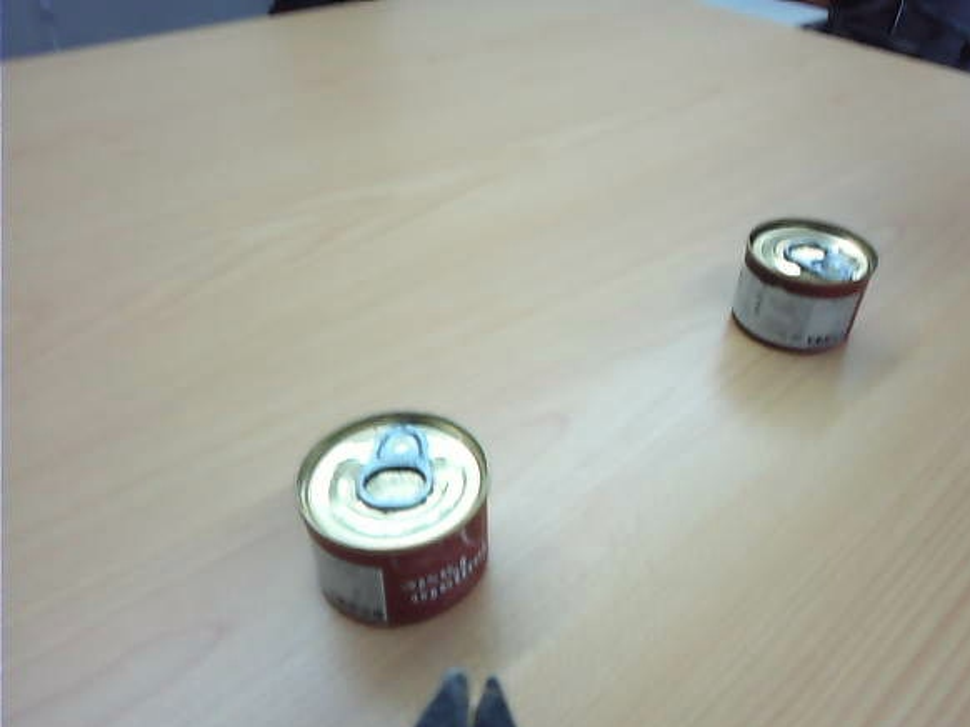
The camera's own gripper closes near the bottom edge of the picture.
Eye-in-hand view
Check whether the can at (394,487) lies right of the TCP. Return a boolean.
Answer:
false
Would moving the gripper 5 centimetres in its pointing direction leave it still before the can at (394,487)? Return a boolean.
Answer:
true
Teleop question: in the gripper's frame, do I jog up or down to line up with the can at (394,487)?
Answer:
down
